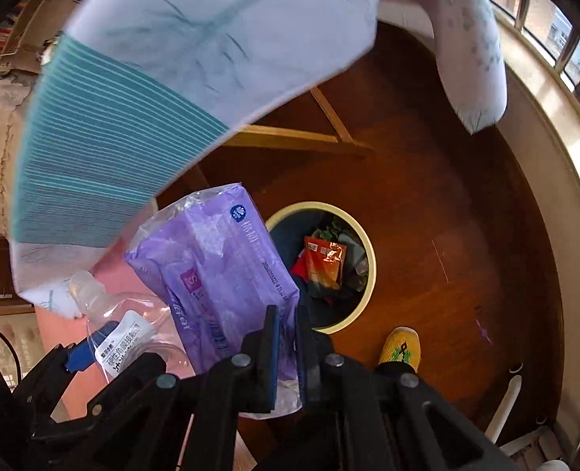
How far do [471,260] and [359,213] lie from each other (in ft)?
1.10

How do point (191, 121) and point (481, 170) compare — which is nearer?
point (191, 121)

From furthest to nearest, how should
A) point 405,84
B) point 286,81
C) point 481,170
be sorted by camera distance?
1. point 405,84
2. point 481,170
3. point 286,81

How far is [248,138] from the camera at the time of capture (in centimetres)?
38.0

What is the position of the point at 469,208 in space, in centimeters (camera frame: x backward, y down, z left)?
(-50.2, -7.8, -46.8)

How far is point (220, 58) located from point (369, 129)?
60.9 centimetres

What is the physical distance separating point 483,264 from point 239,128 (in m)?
0.64

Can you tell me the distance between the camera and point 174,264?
0.463 ft

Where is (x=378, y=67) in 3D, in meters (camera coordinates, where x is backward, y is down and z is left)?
(-0.598, -0.535, -0.280)

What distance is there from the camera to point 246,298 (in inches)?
5.33

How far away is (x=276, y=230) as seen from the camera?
1.559 ft

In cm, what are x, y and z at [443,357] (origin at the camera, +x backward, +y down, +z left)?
(-50.5, 32.7, -42.6)

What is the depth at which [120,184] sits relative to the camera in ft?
0.53

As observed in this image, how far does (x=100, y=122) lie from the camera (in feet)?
0.33

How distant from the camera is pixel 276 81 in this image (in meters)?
0.13

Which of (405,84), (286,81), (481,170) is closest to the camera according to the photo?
(286,81)

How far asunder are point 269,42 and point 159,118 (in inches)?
3.18

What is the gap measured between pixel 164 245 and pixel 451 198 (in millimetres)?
638

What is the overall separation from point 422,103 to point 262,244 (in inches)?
27.03

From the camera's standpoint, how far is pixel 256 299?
13.7cm

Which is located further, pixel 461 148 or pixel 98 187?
pixel 461 148

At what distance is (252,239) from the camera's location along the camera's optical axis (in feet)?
0.50

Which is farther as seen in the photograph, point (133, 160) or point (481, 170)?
point (481, 170)
